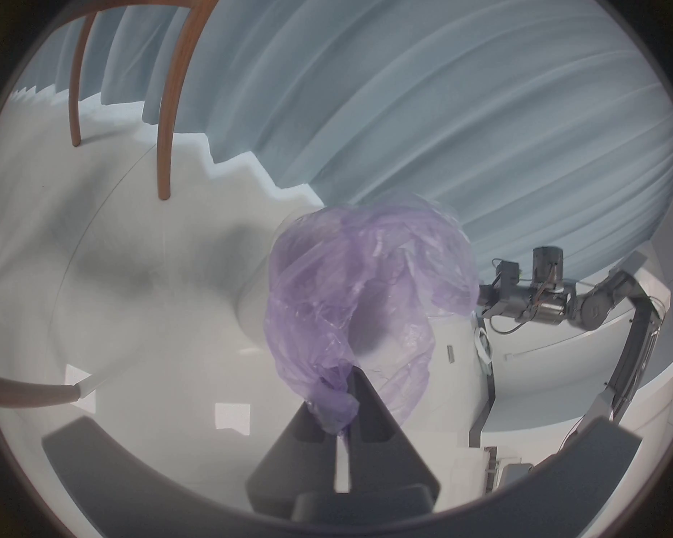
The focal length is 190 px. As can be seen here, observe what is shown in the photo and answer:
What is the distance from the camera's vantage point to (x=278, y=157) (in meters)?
0.46

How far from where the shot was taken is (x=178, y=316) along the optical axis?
26.5cm

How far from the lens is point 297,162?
44.9 cm

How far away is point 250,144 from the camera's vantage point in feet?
1.43

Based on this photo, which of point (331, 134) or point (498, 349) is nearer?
point (331, 134)

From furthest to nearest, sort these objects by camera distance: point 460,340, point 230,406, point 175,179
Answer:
point 460,340 > point 175,179 > point 230,406

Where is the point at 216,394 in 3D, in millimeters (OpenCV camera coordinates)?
(-211, 220, 253)

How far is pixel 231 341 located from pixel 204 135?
560 millimetres

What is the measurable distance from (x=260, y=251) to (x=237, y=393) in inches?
12.38

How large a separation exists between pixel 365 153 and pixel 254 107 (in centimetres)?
30.0

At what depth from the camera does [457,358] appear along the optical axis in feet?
3.50

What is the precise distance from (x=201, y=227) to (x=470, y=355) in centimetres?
188.8

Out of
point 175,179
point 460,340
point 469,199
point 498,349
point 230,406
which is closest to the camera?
point 230,406

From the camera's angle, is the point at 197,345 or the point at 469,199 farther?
the point at 469,199

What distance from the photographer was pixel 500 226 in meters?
0.64

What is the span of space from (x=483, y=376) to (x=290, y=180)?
2.35m

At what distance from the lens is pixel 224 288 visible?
34.8 centimetres

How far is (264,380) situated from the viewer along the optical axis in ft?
1.06

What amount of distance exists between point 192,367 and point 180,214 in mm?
311

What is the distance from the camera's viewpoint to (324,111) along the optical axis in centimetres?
34.3

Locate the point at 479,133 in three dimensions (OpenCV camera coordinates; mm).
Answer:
(397, -380, 368)

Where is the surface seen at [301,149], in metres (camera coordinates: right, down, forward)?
(-0.088, -0.300, 0.421)

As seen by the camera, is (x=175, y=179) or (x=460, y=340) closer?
(x=175, y=179)
